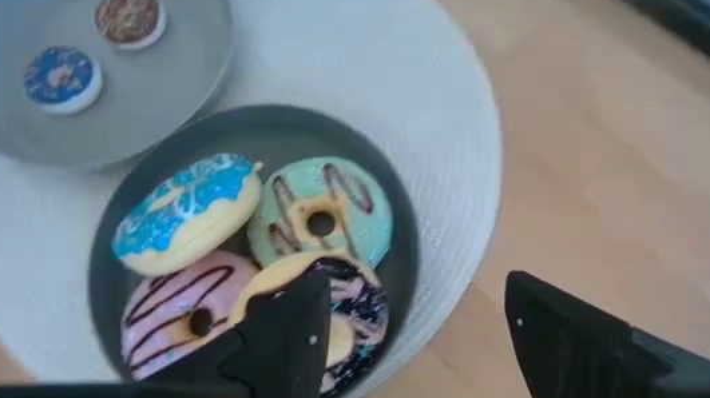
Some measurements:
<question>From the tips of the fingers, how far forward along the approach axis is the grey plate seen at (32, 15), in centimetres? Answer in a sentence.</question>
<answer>For the fingertips to be even with the grey plate seen at (32, 15), the arm must advance 26.9 cm.</answer>
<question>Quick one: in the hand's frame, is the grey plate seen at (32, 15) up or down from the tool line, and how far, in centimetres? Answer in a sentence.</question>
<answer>The TCP, moving up or down in the gripper's own frame to center on the grey plate seen at (32, 15), needs to go 9.0 cm up.</answer>
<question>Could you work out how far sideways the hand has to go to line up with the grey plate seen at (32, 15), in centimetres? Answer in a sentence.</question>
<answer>The TCP must translate sideways to align with the grey plate seen at (32, 15), by 28.3 cm left.</answer>
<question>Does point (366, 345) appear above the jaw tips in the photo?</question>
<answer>No.</answer>
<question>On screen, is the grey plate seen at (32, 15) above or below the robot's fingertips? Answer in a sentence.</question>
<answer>The grey plate seen at (32, 15) appears above the robot's fingertips in the photo.</answer>
